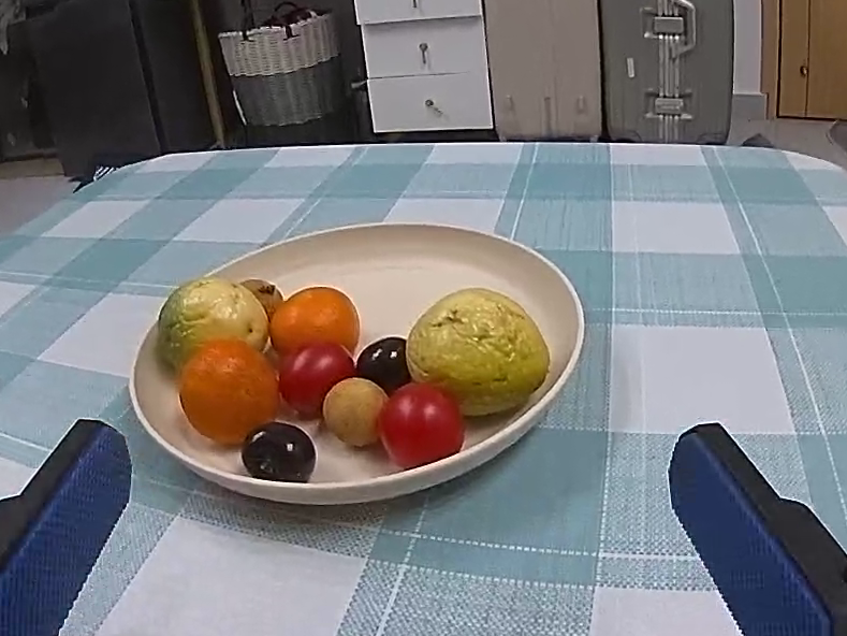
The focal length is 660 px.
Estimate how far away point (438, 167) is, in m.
0.531
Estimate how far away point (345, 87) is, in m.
2.102
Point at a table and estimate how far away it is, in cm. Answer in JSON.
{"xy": [692, 259], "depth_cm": 34.6}
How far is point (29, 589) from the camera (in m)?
0.067
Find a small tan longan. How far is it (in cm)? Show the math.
Position in the image: (354, 412)
Edge pixels: (346, 445), (359, 378)
Size in the image = √((359 - 346)² + (445 - 378)²) = 68 px
Physical size ≈ 2.6 cm
Distance from the camera = focal length × physical size / size in the image = 660 × 2.6 / 68 = 25.2 cm
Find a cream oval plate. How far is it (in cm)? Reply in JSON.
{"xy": [456, 259], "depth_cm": 35.2}
